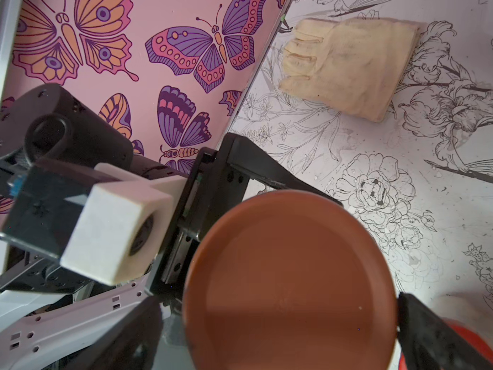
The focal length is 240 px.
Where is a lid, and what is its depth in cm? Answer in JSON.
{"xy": [289, 293], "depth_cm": 8.9}
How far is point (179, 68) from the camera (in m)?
0.526
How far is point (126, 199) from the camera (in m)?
0.084
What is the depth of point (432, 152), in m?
0.304
